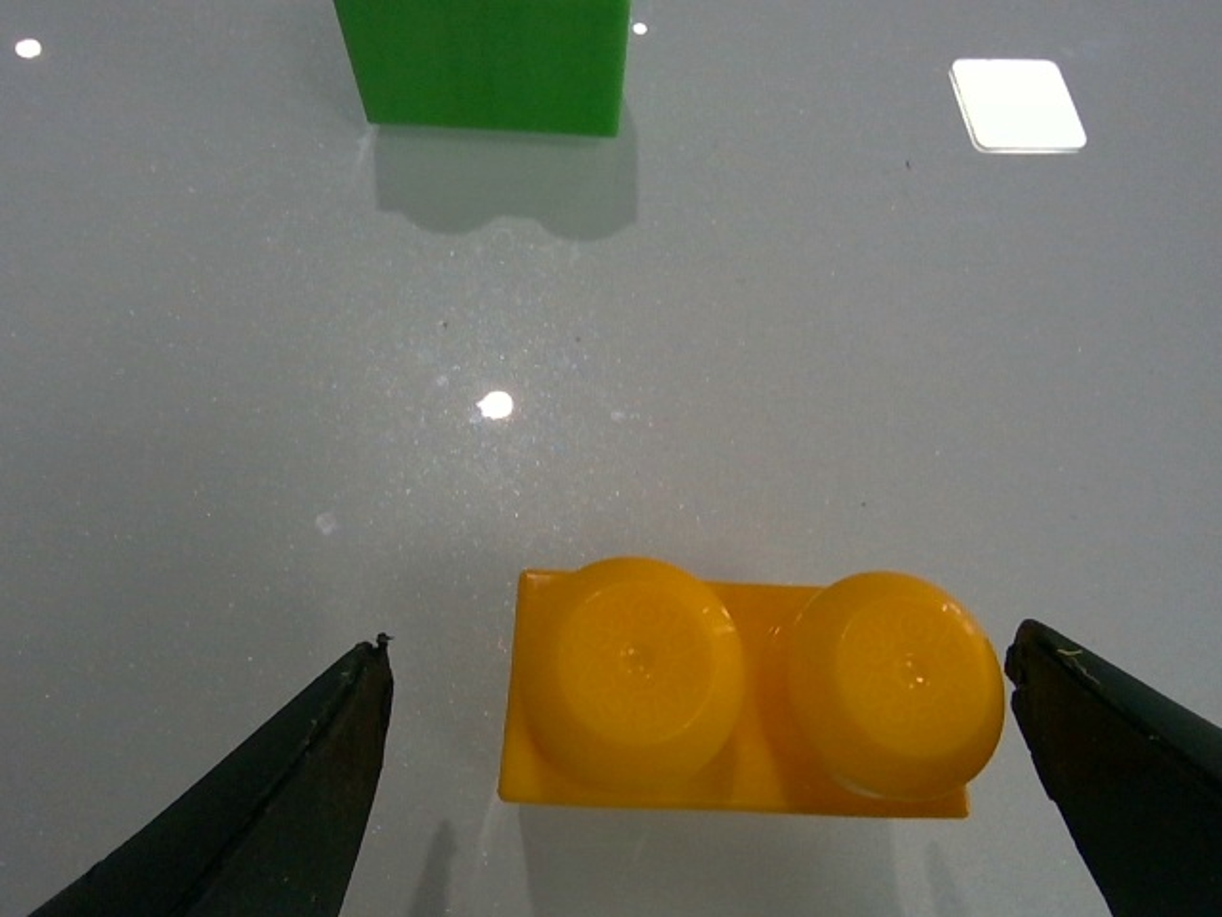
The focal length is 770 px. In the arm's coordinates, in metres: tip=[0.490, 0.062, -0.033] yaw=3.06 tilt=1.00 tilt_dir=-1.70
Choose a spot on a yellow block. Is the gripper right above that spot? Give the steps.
Yellow block: pixel (743, 709)
Where the gripper would land: (678, 631)
Offset right in the picture ~ 0.008 m
Offset up in the picture ~ -0.010 m
Picture right, in the arm's axes = (cos(yaw), sin(yaw)) = (cos(3.06), sin(3.06)) = (-0.997, 0.082)
Picture up, in the arm's axes = (-sin(yaw), cos(yaw)) = (-0.082, -0.997)
Move = offset right * picture right + offset up * picture up = 0.008 * (-0.997, 0.082) + (-0.010) * (-0.082, -0.997) = (-0.007, 0.011) m
Goal = tip + move = (0.490, 0.062) + (-0.007, 0.011) = (0.483, 0.073) m
Distance to move = sqrt((-0.007)**2 + 0.011**2) = 0.013 m
Lined up (within 0.02 m)? 0.013 < 0.02, so yes
